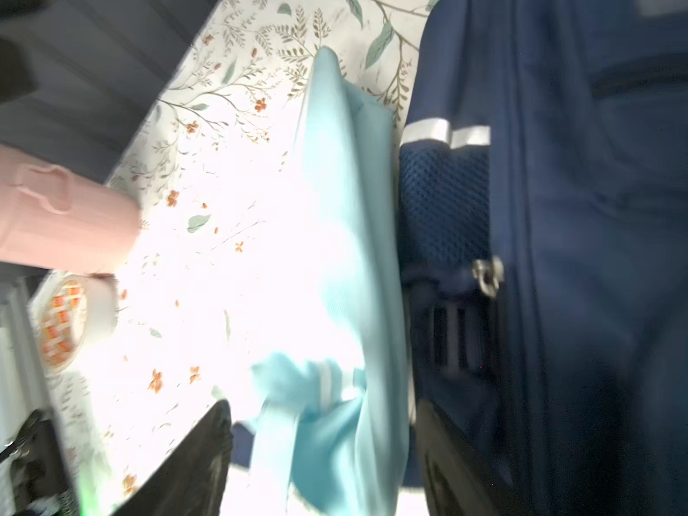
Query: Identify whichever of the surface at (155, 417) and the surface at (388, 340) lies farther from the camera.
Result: surface at (155, 417)
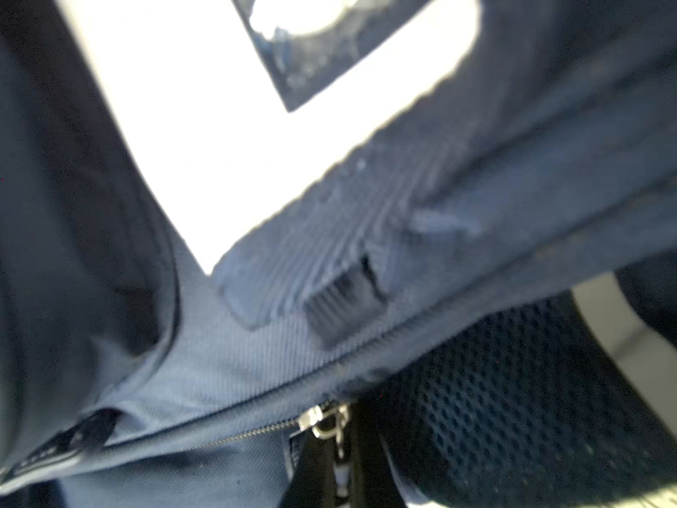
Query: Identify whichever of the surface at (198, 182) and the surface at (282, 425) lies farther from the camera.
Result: surface at (282, 425)
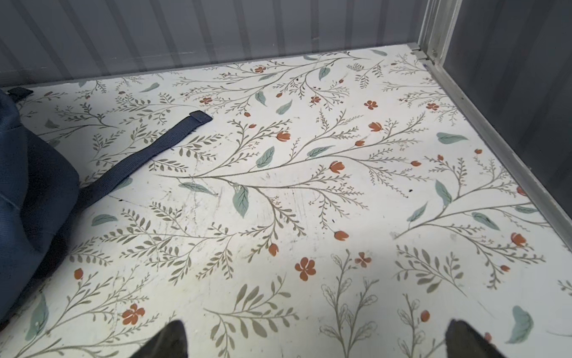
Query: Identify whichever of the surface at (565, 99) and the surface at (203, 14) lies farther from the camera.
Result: surface at (203, 14)
